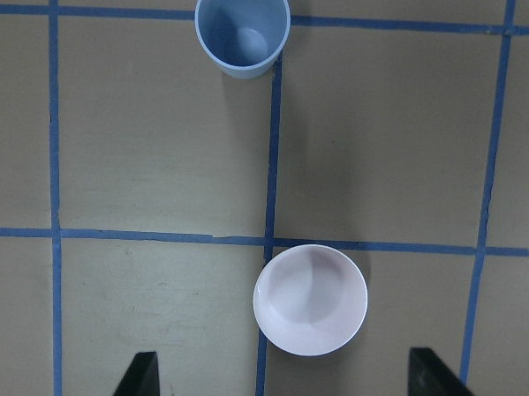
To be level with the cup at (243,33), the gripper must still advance 30.1 centimeters.
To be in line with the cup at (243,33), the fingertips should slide 2.1 centimeters left.
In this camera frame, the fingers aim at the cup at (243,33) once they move up.
